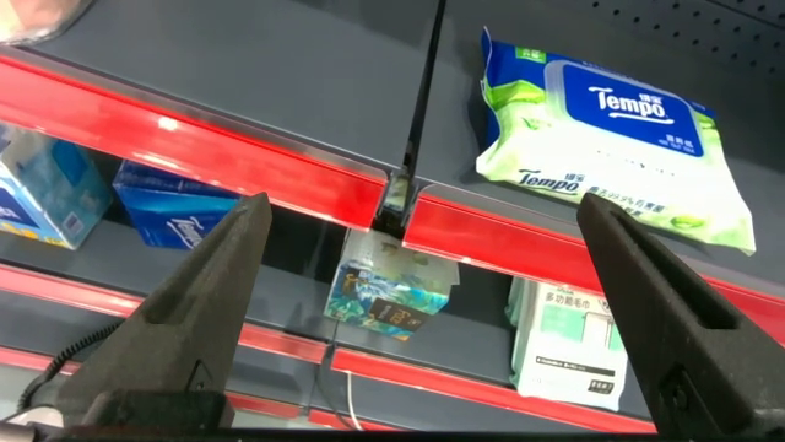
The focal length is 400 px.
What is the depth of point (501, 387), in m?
0.64
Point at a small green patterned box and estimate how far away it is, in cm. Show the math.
Location: (394, 281)
Opposite edges: (337, 270), (445, 303)
Apparent size = sqrt((445 - 337)**2 + (303 - 270)**2) = 113 px
Real size ~ 13.8 cm
Distance from the camera = focal length * real size / apparent size = 400 * 13.8 / 113 = 48.8 cm
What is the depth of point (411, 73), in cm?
31.4
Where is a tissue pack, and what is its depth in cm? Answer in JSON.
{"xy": [595, 134], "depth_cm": 25.7}
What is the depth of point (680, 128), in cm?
27.4
